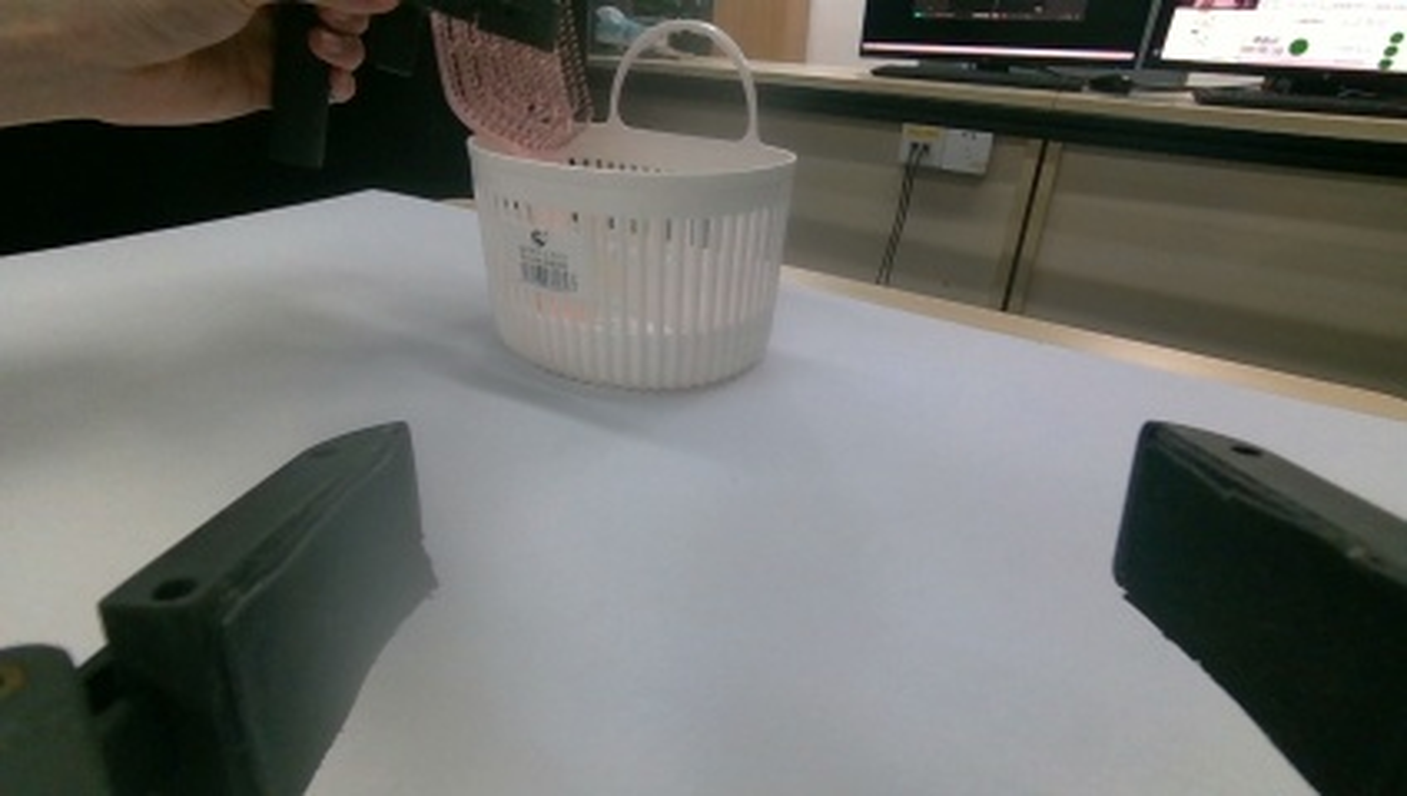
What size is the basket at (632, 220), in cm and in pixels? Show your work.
Actual span ≈ 14.4 cm
Edges: (481, 234), (789, 187)
Span in the image = sqrt((789 - 481)^2 + (234 - 187)^2) = 312 px
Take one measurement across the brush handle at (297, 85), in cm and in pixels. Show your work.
Actual span ≈ 2.4 cm
Edges: (272, 84), (325, 87)
Span in the image = sqrt((325 - 272)^2 + (87 - 84)^2) = 53 px
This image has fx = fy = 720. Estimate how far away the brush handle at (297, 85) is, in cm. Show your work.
Depth = focal length * actual span / span in the image = 720 * 2.4 / 53 = 32.6 cm
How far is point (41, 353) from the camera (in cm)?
35.4
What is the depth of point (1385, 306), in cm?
120.4
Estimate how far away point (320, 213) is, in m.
0.596
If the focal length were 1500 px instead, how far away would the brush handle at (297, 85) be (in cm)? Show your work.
Depth = focal length * actual span / span in the image = 1500 * 2.4 / 53 = 67.9 cm
